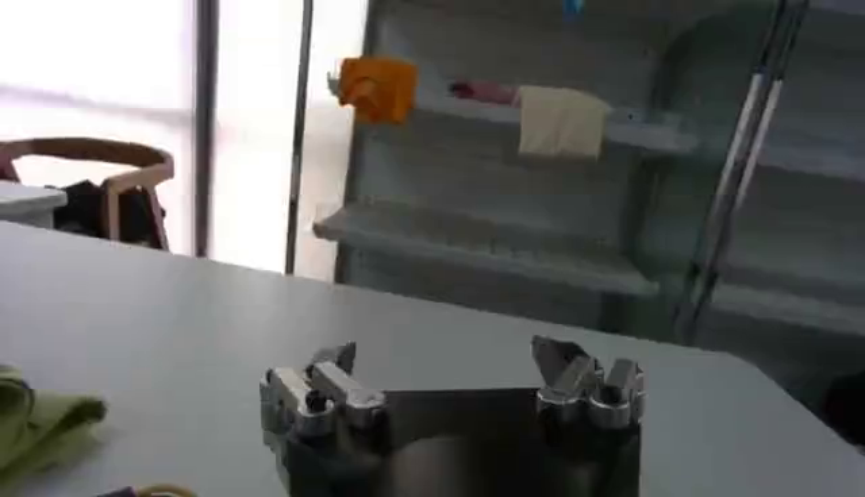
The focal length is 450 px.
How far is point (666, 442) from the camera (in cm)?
39.8
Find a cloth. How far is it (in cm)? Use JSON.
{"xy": [562, 114], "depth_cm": 105.3}
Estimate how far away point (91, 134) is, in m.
1.894
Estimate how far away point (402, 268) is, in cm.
155.1
